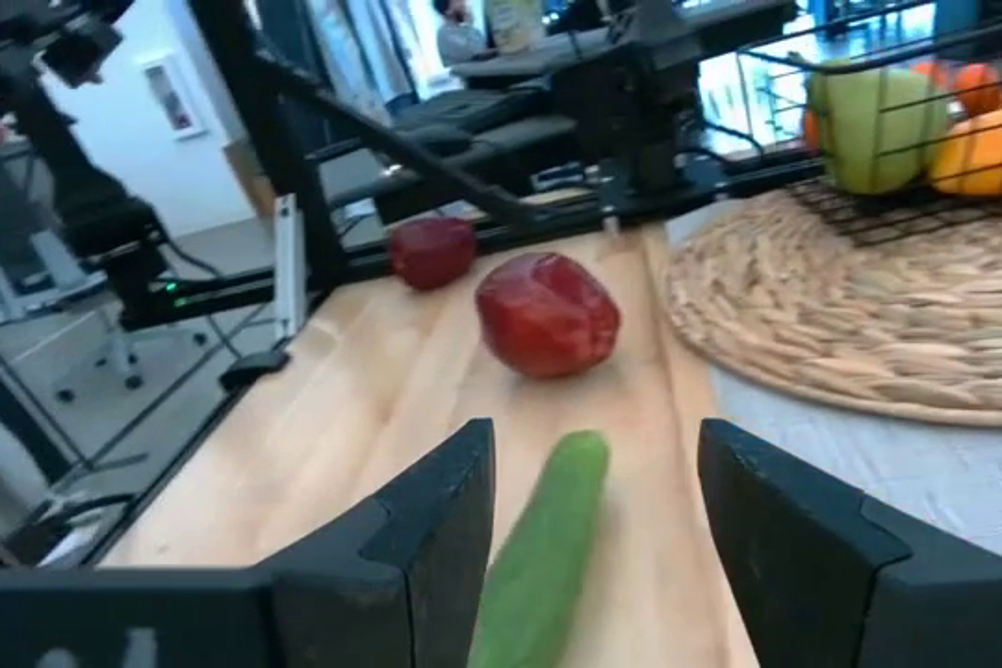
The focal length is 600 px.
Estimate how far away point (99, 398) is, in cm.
287.3
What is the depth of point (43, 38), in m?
0.552
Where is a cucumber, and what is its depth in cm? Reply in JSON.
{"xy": [539, 544], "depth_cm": 23.0}
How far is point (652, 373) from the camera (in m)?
0.367
